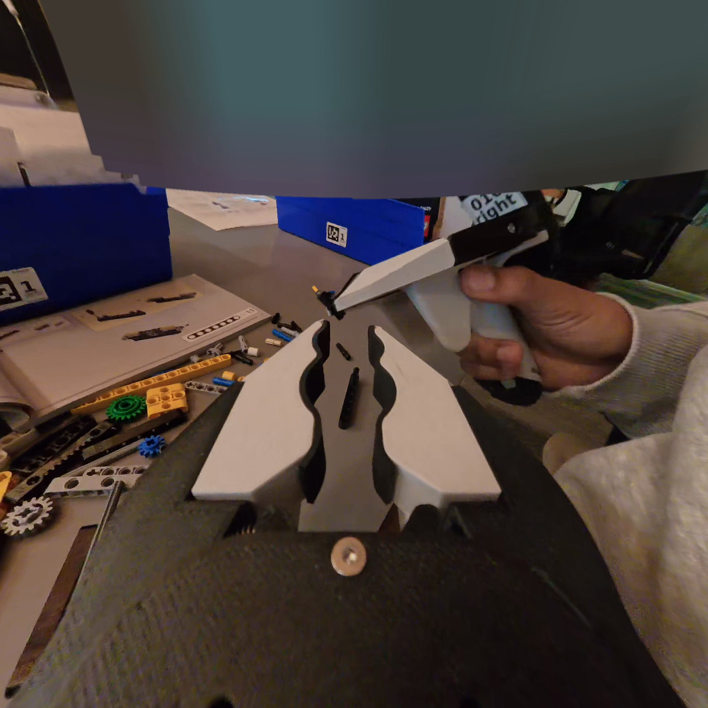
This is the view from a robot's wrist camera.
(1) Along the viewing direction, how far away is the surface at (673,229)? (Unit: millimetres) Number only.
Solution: 1536
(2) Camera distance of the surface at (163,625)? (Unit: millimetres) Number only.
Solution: 43
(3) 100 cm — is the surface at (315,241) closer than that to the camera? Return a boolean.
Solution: True
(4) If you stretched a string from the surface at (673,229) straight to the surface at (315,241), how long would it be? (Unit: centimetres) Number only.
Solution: 204.9
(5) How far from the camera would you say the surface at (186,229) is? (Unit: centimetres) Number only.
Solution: 47.3
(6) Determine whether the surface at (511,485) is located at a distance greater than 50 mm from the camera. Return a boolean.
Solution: True
